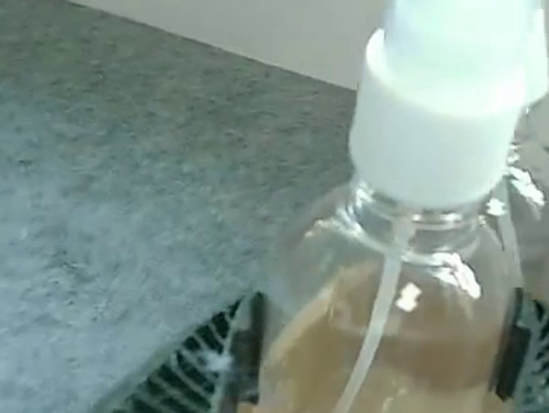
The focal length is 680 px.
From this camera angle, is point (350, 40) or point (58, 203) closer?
point (58, 203)

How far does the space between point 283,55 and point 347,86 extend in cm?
4.5

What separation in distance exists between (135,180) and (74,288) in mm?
68

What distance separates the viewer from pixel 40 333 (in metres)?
0.230

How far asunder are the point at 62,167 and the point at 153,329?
11.1cm

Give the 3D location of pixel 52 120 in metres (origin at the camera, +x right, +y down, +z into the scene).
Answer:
(-0.107, -0.042, 0.346)

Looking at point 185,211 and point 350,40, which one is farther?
point 350,40

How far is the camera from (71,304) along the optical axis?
0.240 metres

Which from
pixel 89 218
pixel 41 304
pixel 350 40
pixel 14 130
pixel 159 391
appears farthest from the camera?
pixel 350 40

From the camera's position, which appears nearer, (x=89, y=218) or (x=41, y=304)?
(x=41, y=304)

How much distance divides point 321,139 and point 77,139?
0.114m

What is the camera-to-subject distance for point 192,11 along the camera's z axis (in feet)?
1.398

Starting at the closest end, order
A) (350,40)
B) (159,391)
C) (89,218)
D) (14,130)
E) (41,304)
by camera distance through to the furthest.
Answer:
1. (159,391)
2. (41,304)
3. (89,218)
4. (14,130)
5. (350,40)

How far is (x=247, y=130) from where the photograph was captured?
33.9 centimetres

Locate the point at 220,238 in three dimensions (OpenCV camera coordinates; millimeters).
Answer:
(-21, 12, 270)

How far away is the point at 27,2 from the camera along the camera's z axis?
0.477 meters

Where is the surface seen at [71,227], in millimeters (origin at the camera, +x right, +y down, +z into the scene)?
(-78, 8, 275)

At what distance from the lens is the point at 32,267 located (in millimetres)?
256

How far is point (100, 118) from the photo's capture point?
0.348 meters

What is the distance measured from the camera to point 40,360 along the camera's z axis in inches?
8.67

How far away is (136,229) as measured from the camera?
0.274 meters

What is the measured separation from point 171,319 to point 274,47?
0.216 m
